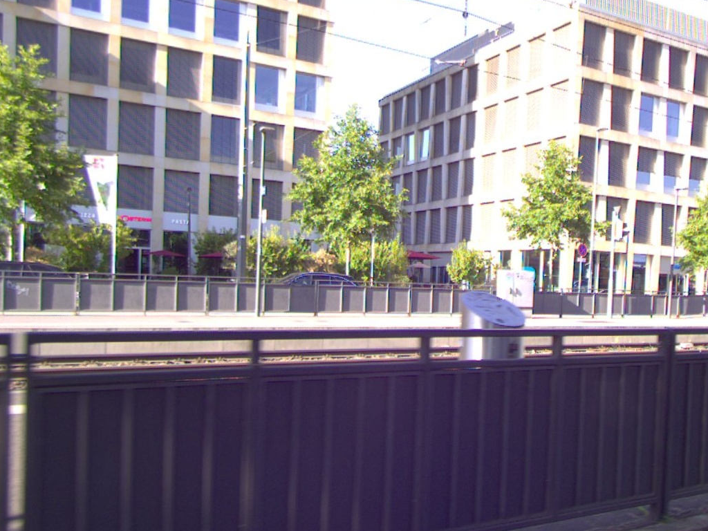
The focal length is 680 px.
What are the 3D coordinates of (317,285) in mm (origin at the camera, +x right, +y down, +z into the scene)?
(-954, 523, 18645)

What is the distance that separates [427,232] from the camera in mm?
62323

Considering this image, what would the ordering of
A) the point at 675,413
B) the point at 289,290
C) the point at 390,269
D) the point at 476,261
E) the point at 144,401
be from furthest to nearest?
1. the point at 476,261
2. the point at 390,269
3. the point at 289,290
4. the point at 144,401
5. the point at 675,413

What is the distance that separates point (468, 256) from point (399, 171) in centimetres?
2426

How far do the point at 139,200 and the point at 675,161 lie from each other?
38.0m

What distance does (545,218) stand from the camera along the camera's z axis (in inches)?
1361

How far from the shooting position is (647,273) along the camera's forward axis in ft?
158

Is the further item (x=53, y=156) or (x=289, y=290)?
(x=53, y=156)

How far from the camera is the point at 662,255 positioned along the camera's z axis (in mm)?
48911

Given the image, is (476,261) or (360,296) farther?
(476,261)

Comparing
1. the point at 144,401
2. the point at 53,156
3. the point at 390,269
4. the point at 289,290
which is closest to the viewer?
the point at 144,401

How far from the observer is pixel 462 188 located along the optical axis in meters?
56.9

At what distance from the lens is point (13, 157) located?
24.5m

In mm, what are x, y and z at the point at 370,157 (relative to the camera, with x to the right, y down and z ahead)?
(808, -4711, 31239)

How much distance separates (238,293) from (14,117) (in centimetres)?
1282

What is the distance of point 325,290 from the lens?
1873cm

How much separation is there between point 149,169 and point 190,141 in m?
3.20

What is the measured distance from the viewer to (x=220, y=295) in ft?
57.7

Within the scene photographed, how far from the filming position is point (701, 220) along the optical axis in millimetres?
40989

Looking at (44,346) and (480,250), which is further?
(480,250)

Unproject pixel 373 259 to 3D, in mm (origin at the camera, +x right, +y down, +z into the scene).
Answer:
(1202, -315, 38730)

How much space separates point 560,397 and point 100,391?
13.5 feet

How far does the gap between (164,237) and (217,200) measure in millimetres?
5894
